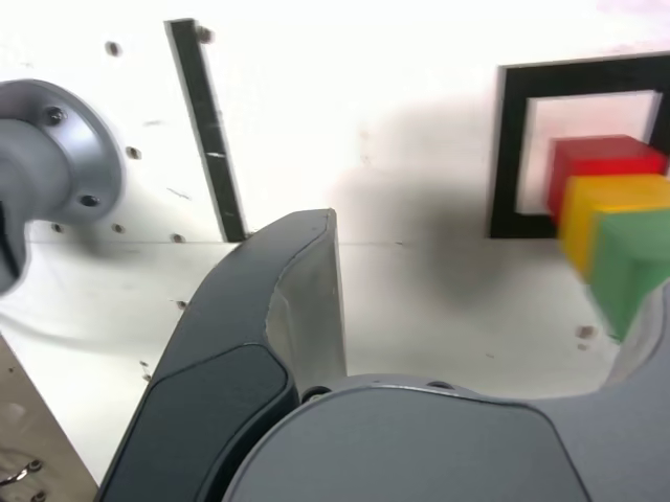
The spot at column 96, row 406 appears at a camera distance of 460 millimeters.
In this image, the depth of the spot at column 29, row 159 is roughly 255 millimeters.
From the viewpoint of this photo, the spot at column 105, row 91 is 270 millimeters away.
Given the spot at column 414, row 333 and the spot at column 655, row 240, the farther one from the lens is the spot at column 414, row 333.
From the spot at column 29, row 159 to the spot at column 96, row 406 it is 321 millimeters.
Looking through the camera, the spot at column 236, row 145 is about 272 millimeters away.
